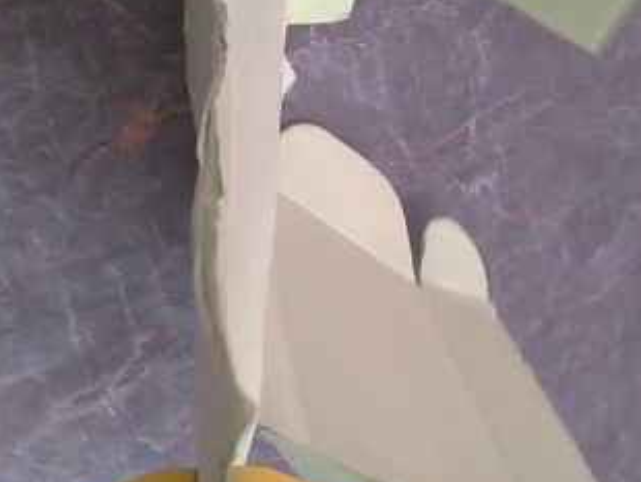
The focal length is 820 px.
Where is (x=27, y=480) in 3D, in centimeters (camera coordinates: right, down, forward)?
(-9.2, 7.6, 24.8)

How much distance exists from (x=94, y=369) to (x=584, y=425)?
1.113 feet

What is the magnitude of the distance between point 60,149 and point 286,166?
0.10 meters

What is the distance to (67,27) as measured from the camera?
249 mm

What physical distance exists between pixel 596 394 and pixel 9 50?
1.341 ft

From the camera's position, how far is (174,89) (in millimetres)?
282

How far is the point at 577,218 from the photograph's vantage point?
491 mm

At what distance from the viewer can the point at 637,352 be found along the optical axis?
554mm

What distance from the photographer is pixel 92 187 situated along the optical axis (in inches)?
10.20

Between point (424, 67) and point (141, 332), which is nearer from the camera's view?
point (141, 332)

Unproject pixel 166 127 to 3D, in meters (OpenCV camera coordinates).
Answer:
(-0.054, -0.040, 0.279)

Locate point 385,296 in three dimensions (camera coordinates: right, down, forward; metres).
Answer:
(0.026, 0.023, 0.341)

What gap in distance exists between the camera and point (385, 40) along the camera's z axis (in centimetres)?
36.2

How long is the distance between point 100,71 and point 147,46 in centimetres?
2.2

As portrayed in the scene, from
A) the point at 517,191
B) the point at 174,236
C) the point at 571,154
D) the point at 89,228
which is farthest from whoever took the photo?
the point at 571,154

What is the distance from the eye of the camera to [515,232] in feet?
1.46

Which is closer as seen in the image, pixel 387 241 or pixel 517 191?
pixel 387 241

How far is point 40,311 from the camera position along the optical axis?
24.8cm

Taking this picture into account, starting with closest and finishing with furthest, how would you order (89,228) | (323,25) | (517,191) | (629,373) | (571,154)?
1. (89,228)
2. (323,25)
3. (517,191)
4. (571,154)
5. (629,373)

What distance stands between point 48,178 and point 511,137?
26.6 centimetres

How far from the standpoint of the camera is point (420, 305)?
14.31 inches

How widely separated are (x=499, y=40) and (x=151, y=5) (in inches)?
8.38

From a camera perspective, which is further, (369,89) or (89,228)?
(369,89)
